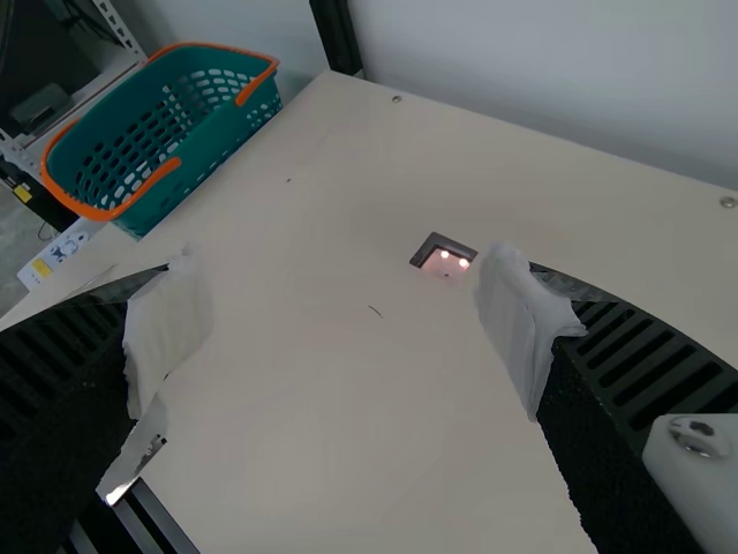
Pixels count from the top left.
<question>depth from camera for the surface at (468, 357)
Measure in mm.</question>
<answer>~454 millimetres</answer>
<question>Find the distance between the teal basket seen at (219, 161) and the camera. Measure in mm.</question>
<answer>~699 millimetres</answer>
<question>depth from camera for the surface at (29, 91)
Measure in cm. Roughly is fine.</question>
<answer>~102 centimetres</answer>
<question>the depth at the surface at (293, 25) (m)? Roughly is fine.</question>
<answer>~0.80 metres</answer>
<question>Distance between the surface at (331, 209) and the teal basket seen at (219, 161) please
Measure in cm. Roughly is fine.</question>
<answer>~23 centimetres</answer>
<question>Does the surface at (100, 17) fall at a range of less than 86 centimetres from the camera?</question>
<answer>No</answer>
